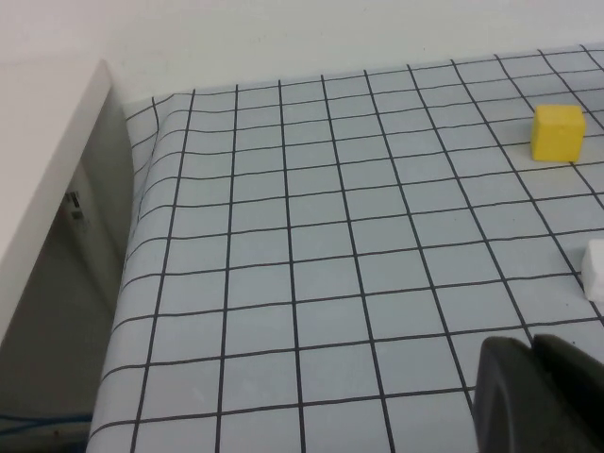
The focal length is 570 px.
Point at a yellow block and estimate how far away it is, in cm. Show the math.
Position in the image: (559, 125)
Edges: (558, 105), (558, 160)
Span in the image = 160 - 105 = 55 px
True span: about 4.9 cm
Distance = focal length * true span / span in the image = 570 * 4.9 / 55 = 50.8 cm
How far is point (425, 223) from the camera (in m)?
0.463
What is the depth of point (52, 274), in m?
0.776
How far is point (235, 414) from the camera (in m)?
0.347
